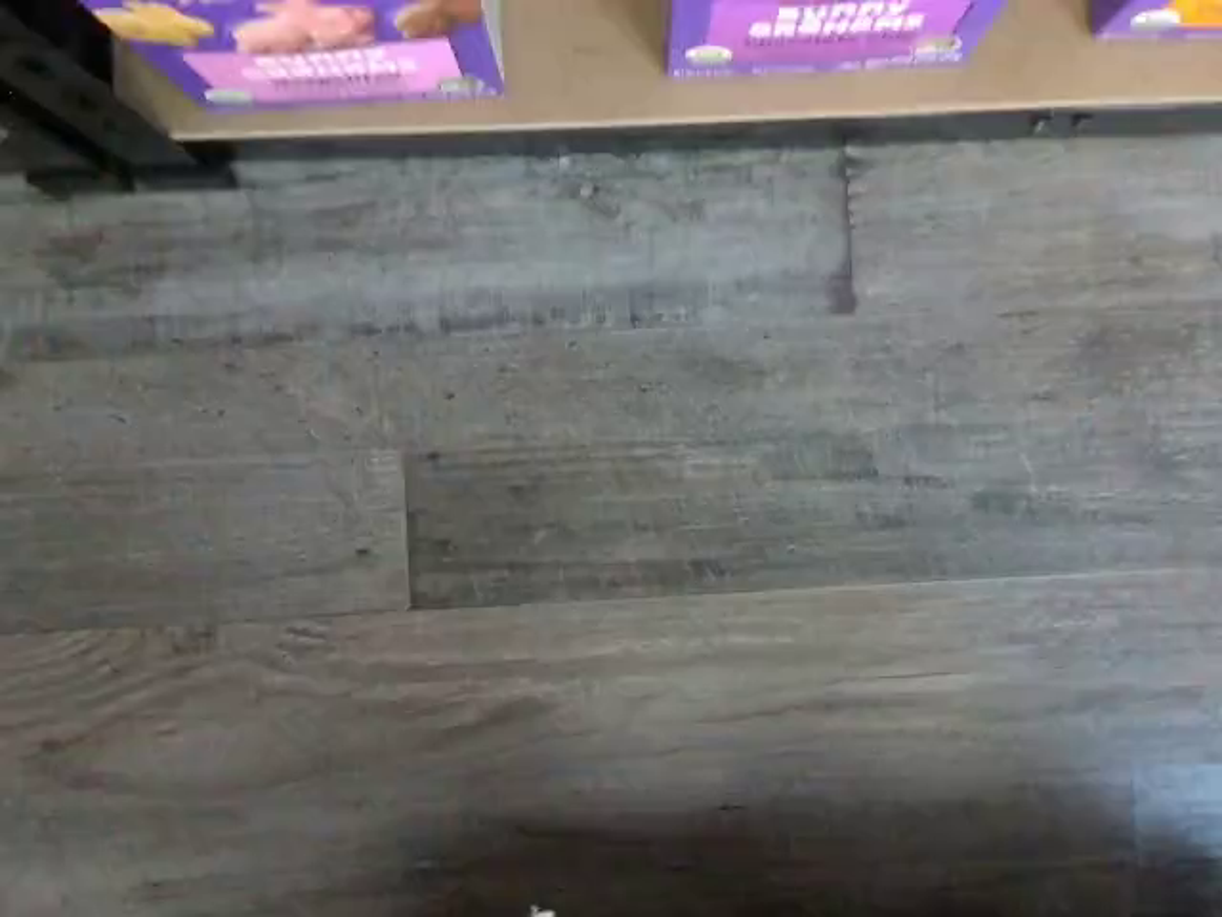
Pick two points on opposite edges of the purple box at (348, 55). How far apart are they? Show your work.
Physical span ~ 14.0 cm
Opposite edges: (142, 55), (499, 55)
Span in the image = 499 - 142 = 357 px
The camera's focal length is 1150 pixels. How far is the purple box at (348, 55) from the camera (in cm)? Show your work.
Distance from the camera = focal length * physical span / span in the image = 1150 * 14.0 / 357 = 45.1 cm
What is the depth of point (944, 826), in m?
0.593
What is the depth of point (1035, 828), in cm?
59.2
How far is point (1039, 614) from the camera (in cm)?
59.6
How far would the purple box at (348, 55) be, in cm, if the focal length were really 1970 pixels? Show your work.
Distance from the camera = focal length * physical span / span in the image = 1970 * 14.0 / 357 = 77.3 cm
